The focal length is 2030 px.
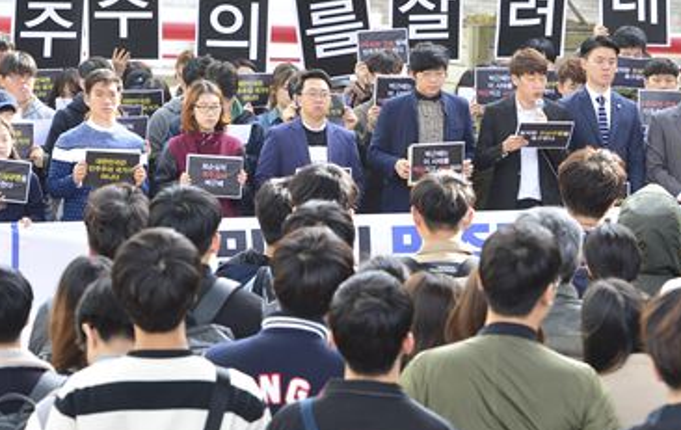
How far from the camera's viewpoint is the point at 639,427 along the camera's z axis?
470 centimetres

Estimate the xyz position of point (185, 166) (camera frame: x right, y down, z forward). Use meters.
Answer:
(-0.94, -0.29, 12.36)

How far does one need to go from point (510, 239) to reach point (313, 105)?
263 inches

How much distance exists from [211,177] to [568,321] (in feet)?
18.5

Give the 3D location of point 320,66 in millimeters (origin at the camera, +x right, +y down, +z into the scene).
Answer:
(-144, -1105, 15148)

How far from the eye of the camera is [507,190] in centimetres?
1279

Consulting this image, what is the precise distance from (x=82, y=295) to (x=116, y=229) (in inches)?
59.1

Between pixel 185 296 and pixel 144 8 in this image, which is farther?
pixel 144 8

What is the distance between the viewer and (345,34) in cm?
1525

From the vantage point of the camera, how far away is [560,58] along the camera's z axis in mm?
16293

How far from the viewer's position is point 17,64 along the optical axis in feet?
45.9

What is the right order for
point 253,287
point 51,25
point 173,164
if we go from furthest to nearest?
point 51,25
point 173,164
point 253,287

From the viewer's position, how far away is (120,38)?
15726 millimetres

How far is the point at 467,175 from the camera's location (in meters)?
12.4

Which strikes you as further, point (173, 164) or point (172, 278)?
point (173, 164)

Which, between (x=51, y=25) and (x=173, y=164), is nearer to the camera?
(x=173, y=164)

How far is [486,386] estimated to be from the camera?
560 cm

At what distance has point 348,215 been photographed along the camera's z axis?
25.2ft

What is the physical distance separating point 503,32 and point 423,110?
284 centimetres

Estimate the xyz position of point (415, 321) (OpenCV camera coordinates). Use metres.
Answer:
(0.24, 0.33, 6.40)

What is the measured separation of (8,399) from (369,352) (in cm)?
120

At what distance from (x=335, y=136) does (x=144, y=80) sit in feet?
13.2

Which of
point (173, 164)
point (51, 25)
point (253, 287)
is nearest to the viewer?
point (253, 287)
